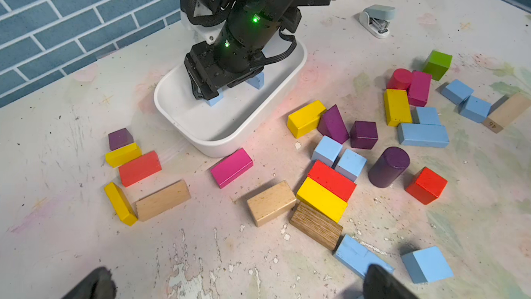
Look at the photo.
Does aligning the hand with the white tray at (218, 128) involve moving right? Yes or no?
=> no
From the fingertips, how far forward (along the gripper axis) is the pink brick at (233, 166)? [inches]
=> 9.6
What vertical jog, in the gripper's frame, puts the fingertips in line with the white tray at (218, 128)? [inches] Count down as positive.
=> 4.4
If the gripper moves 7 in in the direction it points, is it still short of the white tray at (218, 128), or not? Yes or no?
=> yes
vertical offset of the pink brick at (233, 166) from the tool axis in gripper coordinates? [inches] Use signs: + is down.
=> 5.3
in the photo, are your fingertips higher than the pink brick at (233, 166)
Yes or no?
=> no
